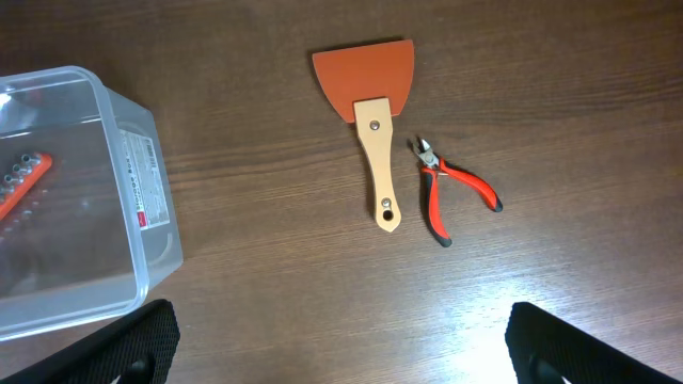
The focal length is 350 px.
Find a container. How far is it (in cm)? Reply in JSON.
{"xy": [91, 250], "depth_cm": 35.0}
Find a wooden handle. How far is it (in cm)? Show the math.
Pixel: (374, 112)
Edge pixels: (371, 101), (388, 231)
Size in the image = sqrt((388 - 371)**2 + (231 - 101)**2) = 131 px
Real size ~ 12.8 cm
Distance from the camera = focal length * real size / size in the image = 350 * 12.8 / 131 = 34.2 cm
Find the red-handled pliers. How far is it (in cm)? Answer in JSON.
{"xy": [438, 165], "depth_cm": 34.7}
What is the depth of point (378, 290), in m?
0.358
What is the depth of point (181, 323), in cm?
35.5
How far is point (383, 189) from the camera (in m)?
0.340
